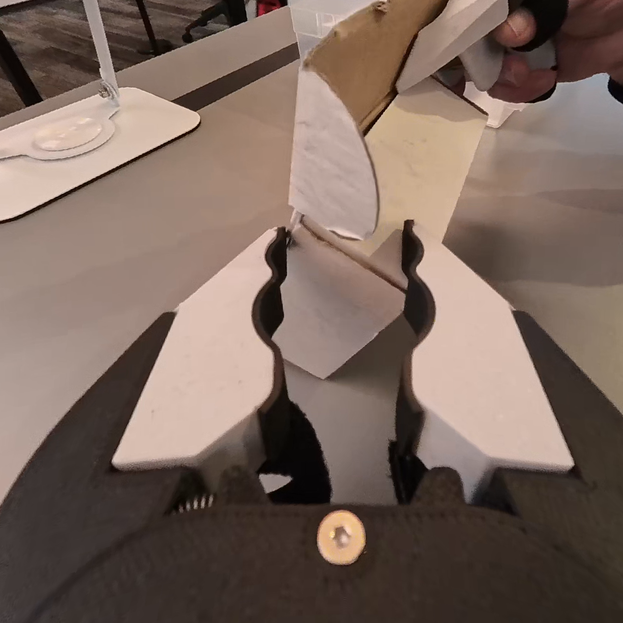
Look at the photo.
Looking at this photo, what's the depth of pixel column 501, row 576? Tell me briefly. 4.8 cm or so.
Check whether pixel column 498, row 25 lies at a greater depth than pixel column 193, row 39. Nope.
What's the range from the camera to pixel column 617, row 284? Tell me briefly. Roughly 24.3 cm.
